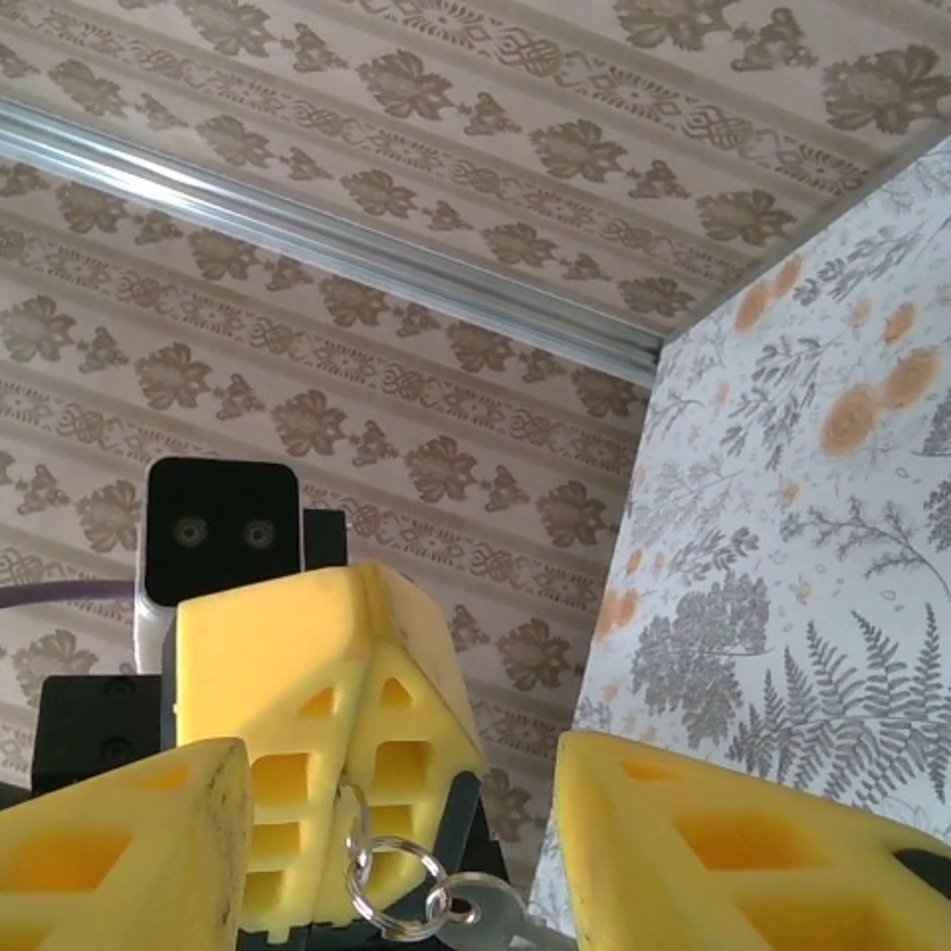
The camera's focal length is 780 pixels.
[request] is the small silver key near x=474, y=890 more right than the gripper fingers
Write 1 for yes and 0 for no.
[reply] 1
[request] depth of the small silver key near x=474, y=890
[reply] Roughly 0.145 meters
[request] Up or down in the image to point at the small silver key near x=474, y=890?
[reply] Down
